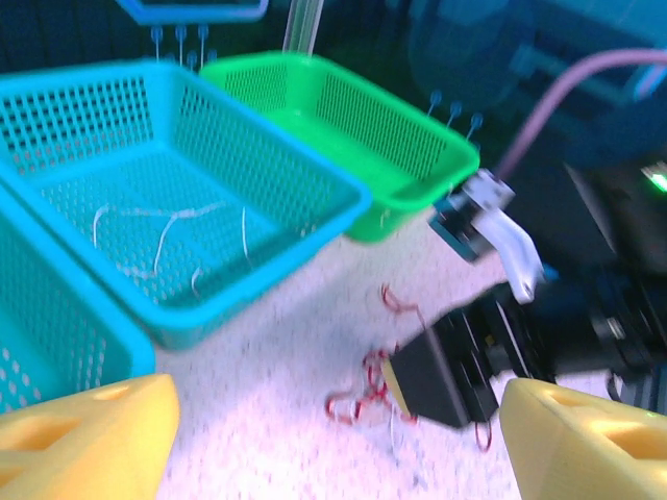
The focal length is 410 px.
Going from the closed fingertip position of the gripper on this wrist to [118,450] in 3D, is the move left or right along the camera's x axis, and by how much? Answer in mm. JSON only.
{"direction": "left", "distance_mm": 40}

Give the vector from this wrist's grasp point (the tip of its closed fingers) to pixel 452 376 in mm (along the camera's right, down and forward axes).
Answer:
(64, 35, 128)

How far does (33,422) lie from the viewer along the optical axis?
0.071m

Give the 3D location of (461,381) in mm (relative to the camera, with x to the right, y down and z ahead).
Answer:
(69, 72, 219)

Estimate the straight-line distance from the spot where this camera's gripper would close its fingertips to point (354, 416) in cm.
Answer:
28.8

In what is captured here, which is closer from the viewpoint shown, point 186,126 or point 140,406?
point 140,406

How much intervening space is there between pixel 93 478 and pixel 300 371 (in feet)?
1.047

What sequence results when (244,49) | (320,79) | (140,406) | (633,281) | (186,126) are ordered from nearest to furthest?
(140,406)
(633,281)
(186,126)
(244,49)
(320,79)

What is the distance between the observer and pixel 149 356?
0.238 m

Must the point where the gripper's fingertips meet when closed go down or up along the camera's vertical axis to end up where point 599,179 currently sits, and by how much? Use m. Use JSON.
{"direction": "up", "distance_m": 0.062}

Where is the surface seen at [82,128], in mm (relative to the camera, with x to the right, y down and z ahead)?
(-294, -142, 472)

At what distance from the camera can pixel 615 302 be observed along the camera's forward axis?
197 millimetres

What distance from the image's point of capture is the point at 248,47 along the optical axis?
0.661 metres

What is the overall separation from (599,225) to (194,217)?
1.347ft

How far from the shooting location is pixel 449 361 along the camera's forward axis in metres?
0.222

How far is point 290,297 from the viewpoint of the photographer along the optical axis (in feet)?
1.424

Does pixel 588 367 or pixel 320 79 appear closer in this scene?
pixel 588 367

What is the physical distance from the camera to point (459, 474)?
1.129 feet

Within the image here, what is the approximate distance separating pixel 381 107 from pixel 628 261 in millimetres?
536

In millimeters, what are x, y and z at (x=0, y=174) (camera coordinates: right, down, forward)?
(-256, -58, 309)

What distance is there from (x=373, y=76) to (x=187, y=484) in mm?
624

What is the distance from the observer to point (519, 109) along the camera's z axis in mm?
558

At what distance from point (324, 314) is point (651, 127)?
0.325m

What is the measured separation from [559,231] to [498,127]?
17.7 centimetres

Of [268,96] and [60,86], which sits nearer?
[60,86]

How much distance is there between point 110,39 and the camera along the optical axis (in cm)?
49.1

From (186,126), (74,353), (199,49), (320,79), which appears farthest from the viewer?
(320,79)
